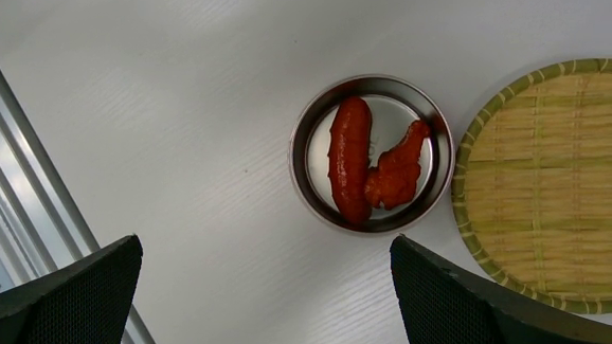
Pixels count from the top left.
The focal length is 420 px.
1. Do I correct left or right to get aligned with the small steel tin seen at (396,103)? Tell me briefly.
Right, judging by the image.
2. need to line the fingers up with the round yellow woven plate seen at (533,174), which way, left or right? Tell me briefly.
Right, judging by the image.
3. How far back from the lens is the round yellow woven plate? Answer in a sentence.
I'd estimate 0.304m.
